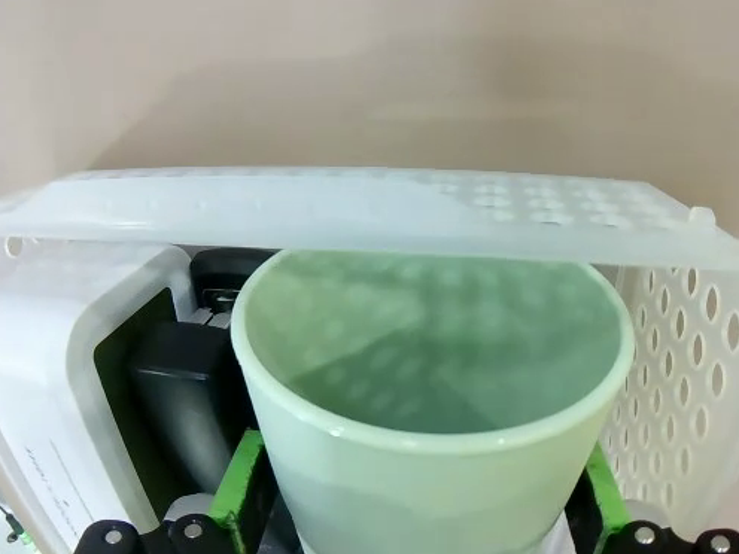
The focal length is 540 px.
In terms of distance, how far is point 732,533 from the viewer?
8.2 cm

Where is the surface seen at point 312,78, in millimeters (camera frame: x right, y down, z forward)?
(-17, -58, 151)

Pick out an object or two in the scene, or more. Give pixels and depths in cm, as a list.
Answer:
- cup (434, 358): 13.4 cm
- black stapler (179, 389): 14.4 cm
- box (36, 389): 13.1 cm

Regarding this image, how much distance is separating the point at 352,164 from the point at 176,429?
0.097 meters

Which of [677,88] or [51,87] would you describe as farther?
[51,87]

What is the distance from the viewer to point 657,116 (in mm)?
134

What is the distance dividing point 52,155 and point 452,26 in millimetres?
153

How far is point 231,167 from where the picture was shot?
167 millimetres

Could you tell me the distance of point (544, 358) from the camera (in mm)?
115

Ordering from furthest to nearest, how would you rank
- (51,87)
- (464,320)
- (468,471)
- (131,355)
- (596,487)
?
(51,87)
(131,355)
(464,320)
(596,487)
(468,471)

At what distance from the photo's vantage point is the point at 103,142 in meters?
0.174

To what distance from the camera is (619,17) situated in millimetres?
125

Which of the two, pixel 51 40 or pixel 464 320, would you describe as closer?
pixel 464 320

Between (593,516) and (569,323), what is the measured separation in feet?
0.140

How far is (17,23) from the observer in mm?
160

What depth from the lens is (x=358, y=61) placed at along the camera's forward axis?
0.480 feet

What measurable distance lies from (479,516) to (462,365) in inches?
1.93

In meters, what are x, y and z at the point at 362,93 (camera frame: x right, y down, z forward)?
(-0.002, -0.053, 0.150)
